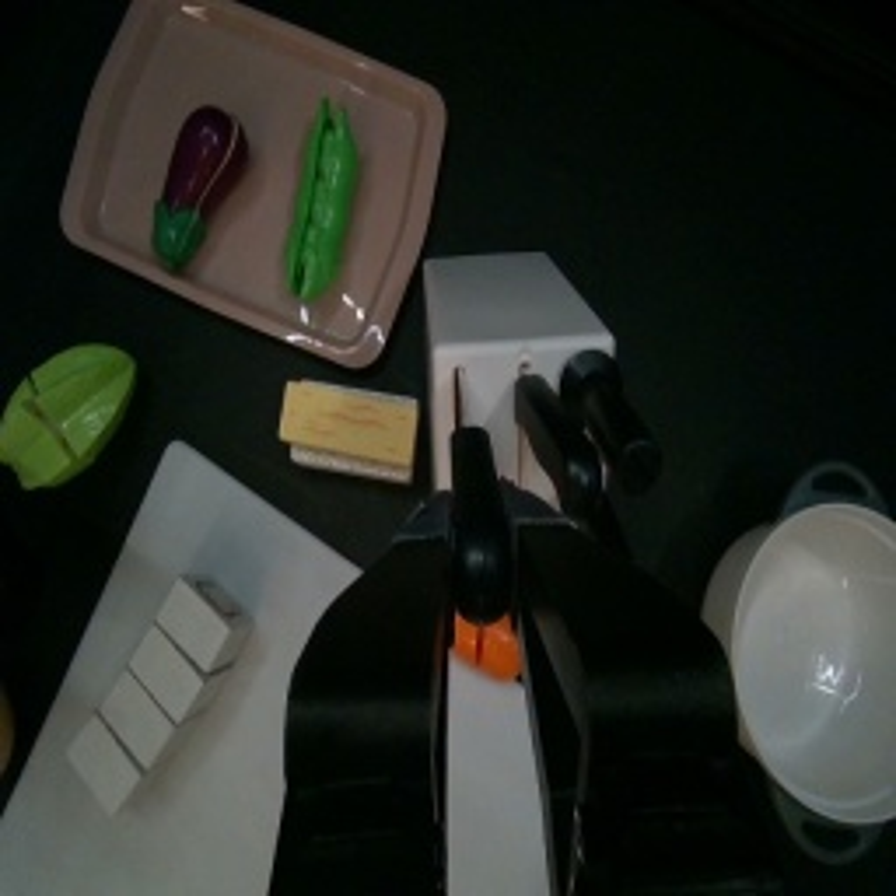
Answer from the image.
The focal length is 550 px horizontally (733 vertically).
**To grasp the pea pod located at x=316, y=197, what opening width is needed, in centimeters?**
3.0

**Not the pixel distance, the real one: how far is the cutting board located at x=141, y=561 from the eggplant located at x=197, y=169, in centimeters?**
18.1

**Please, the length of the yellow block located at x=344, y=428, in centimeters?**
7.6

**Please tell me whether the black cleaver handle located at x=467, y=526 or the eggplant located at x=197, y=169 is farther from the camera.**
eggplant

